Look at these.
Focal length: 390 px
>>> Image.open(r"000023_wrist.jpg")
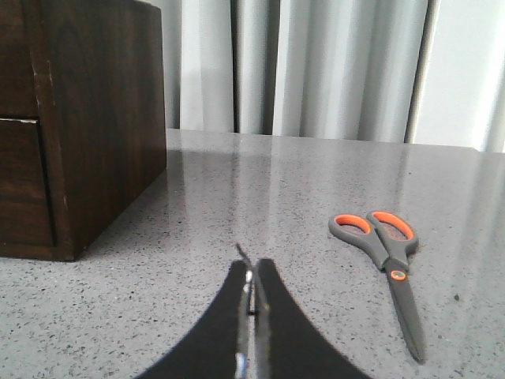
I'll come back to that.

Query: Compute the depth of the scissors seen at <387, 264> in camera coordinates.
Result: Around 315 millimeters
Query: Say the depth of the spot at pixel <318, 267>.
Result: Around 319 millimeters
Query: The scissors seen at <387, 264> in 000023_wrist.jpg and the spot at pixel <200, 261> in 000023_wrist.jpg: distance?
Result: Around 152 millimeters
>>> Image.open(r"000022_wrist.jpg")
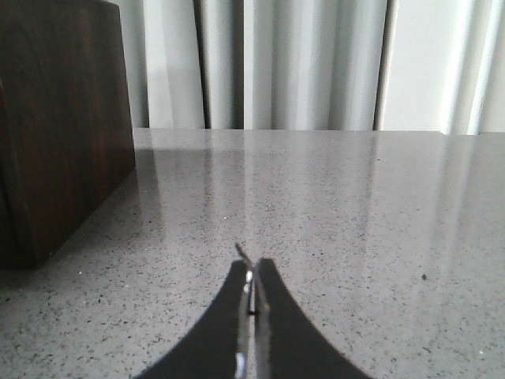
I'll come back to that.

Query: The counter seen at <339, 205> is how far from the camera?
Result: Around 418 millimeters
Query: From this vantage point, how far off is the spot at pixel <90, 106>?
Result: Around 382 millimeters
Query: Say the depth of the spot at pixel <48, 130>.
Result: Around 305 millimeters
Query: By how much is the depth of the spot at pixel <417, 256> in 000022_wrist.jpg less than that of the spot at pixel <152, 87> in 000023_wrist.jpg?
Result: 132 millimeters
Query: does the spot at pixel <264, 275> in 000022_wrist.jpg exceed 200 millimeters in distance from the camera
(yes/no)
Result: No
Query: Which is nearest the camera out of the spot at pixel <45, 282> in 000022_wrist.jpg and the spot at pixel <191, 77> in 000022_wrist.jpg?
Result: The spot at pixel <45, 282> in 000022_wrist.jpg
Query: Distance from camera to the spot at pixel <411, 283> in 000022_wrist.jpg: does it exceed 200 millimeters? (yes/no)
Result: Yes
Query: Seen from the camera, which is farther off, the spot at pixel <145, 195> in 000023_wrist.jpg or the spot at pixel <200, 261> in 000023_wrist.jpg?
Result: The spot at pixel <145, 195> in 000023_wrist.jpg
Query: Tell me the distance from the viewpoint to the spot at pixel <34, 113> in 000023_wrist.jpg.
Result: Around 267 millimeters
